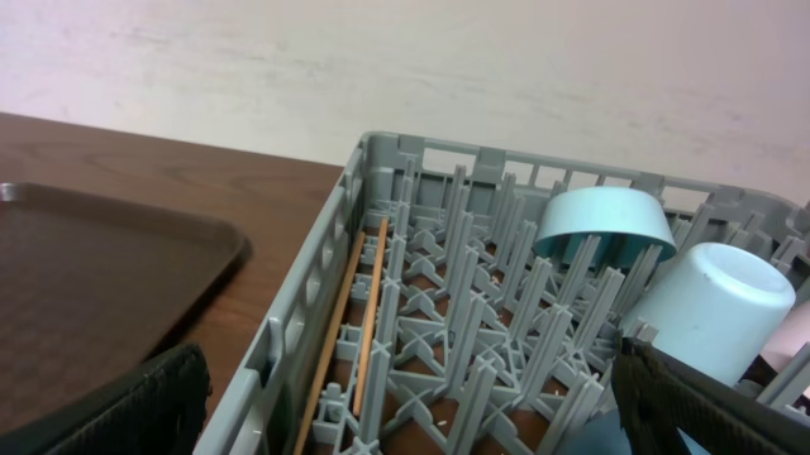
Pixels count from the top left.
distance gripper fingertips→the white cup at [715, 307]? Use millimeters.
238mm.
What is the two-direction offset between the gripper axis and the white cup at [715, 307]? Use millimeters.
Right 186mm and down 73mm.
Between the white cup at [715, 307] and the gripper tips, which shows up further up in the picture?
The white cup at [715, 307].
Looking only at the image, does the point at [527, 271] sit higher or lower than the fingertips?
Higher.
